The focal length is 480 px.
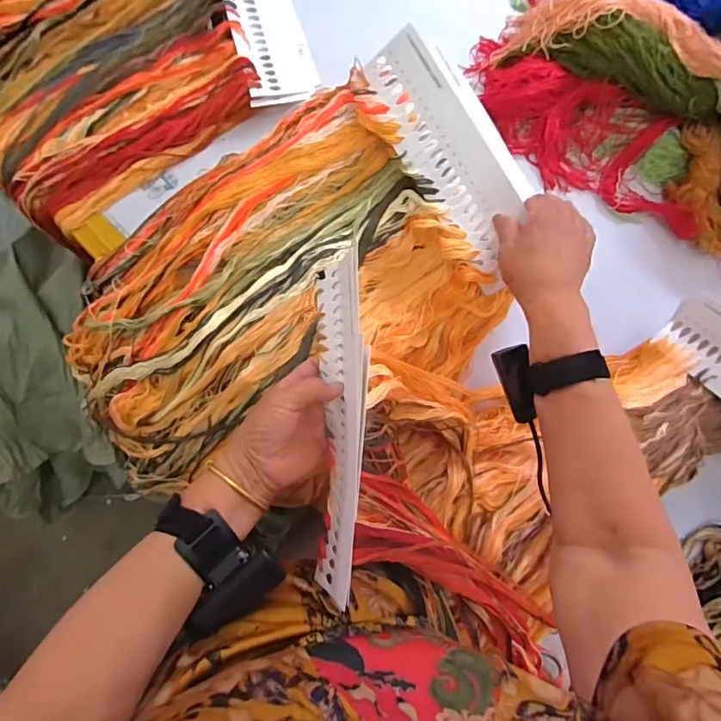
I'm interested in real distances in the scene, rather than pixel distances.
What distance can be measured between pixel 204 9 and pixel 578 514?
0.706 m

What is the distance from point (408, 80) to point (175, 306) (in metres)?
0.331

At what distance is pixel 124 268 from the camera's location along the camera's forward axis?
56.2cm

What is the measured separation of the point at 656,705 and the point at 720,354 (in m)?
0.416

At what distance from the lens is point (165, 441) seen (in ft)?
1.689

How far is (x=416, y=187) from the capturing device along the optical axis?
19.62 inches

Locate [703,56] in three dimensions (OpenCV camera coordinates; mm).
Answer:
(401, -356, 559)

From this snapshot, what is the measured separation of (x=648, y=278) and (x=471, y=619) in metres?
0.487

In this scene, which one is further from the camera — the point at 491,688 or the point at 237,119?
the point at 237,119

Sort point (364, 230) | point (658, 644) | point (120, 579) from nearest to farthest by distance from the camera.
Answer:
1. point (658, 644)
2. point (120, 579)
3. point (364, 230)

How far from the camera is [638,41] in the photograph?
0.556 m

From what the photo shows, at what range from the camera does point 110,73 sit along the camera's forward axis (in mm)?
601

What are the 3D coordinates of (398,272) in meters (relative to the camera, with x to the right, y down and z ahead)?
(0.042, -0.097, 0.528)

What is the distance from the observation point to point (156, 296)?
49.8 cm

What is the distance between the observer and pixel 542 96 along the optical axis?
1.956 ft

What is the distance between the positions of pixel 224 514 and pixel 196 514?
0.85 inches

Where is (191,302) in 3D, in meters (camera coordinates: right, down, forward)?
(-0.175, -0.060, 0.494)

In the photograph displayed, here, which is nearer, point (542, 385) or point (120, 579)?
point (120, 579)

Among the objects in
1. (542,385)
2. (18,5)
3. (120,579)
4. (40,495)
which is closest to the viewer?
(120,579)

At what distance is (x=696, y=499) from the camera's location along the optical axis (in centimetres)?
65.3

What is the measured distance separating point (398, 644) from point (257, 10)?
713mm

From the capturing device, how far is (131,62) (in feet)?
1.969
